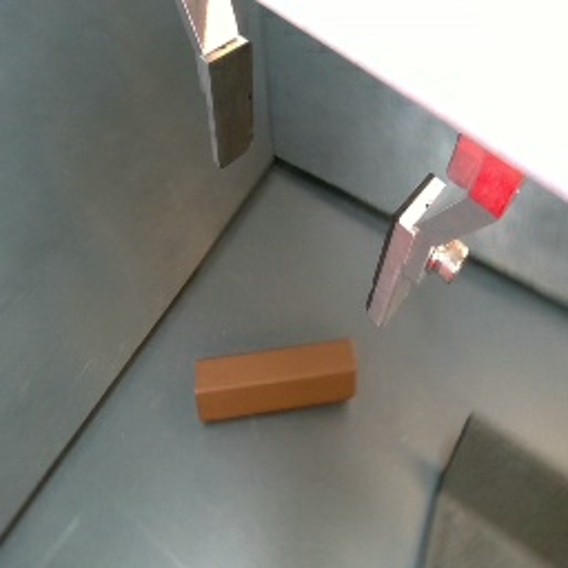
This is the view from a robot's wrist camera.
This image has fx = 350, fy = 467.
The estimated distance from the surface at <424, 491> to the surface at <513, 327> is 12.6cm.
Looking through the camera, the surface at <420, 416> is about 23.2cm away.
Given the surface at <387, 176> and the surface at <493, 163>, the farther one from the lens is the surface at <387, 176>.
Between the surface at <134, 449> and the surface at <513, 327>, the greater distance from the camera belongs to the surface at <513, 327>.
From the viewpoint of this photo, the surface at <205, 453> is 22.1cm away.
